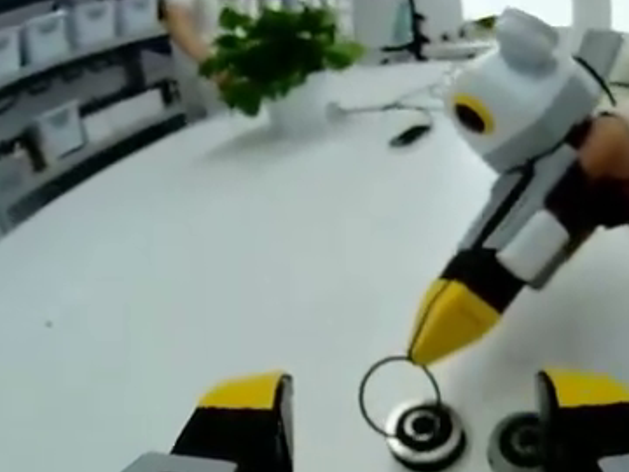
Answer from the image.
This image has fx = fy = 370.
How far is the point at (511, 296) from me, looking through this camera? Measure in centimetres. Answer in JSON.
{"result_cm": 15.7}
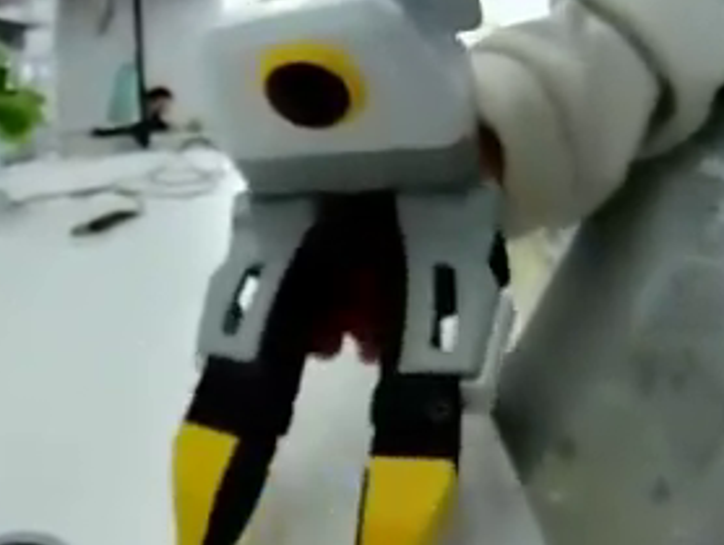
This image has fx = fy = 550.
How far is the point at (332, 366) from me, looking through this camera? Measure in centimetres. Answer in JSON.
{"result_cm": 29.5}
